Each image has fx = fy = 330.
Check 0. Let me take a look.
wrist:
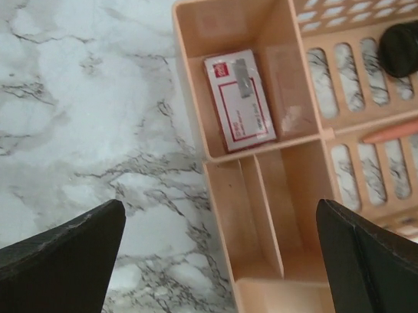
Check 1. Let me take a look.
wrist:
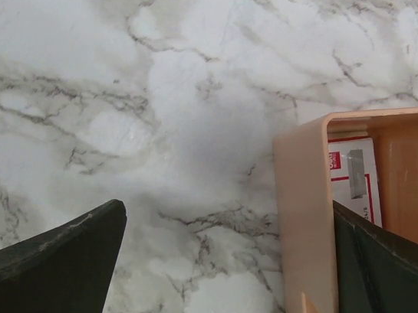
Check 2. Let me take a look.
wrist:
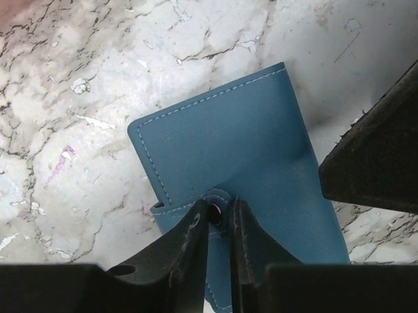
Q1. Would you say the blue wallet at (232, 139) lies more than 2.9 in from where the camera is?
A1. Yes.

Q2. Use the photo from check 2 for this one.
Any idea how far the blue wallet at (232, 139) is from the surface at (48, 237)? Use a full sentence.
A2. As the crow flies, the blue wallet at (232, 139) to the surface at (48, 237) is 4.5 in.

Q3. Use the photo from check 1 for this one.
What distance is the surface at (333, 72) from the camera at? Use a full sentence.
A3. The surface at (333, 72) lies at roughly 8.0 in from the camera.

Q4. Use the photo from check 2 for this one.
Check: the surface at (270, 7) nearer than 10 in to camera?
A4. Yes.

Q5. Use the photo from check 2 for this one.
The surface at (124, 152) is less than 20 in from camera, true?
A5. Yes.

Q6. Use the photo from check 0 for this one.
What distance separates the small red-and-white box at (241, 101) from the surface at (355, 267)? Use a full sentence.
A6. The estimated distance from the surface at (355, 267) to the small red-and-white box at (241, 101) is 6.3 in.

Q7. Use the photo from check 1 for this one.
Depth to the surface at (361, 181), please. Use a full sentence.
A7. The scene depth at the surface at (361, 181) is 7.2 in.

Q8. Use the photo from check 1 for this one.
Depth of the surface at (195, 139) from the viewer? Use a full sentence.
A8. The surface at (195, 139) has a depth from the camera of 8.0 in.

